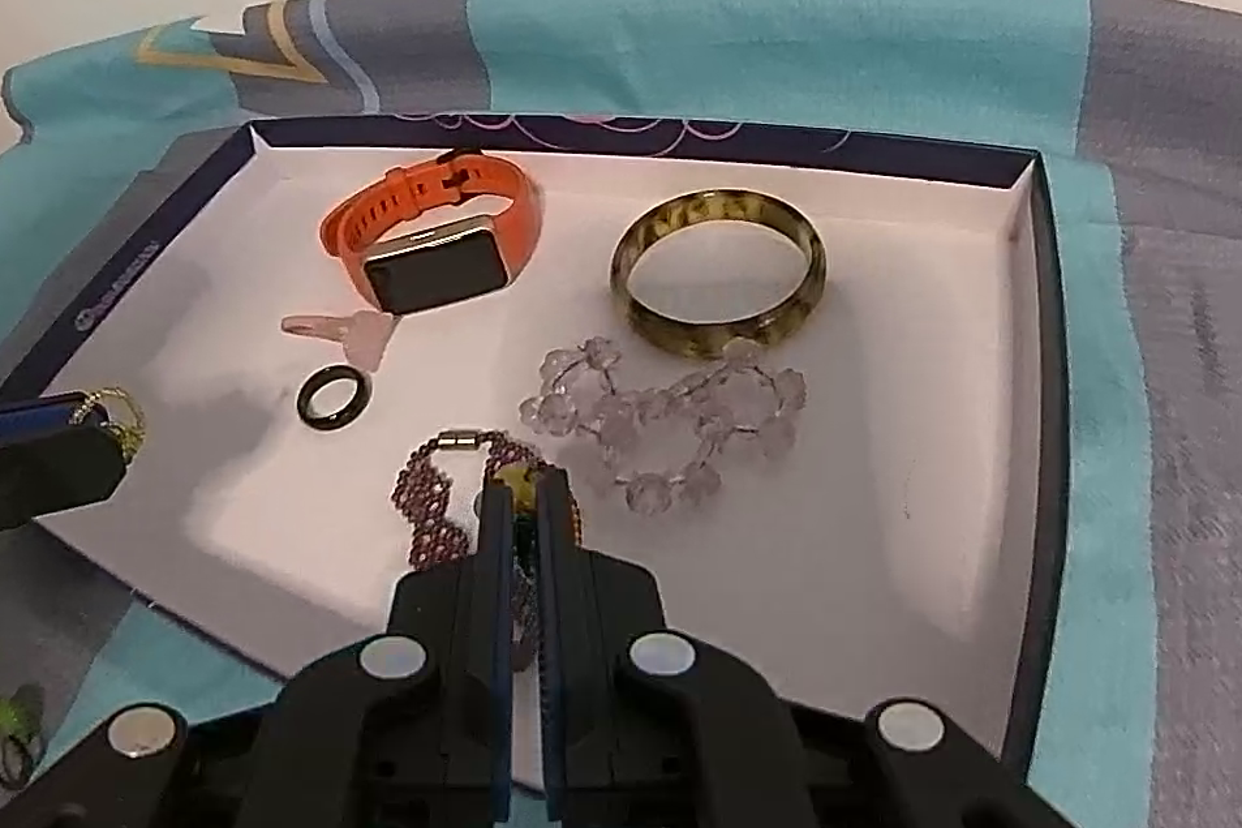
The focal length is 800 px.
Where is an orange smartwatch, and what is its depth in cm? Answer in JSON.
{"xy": [463, 258], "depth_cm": 23.6}
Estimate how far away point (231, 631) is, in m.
0.182
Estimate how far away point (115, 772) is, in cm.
5.7
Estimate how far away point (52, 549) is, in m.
0.217
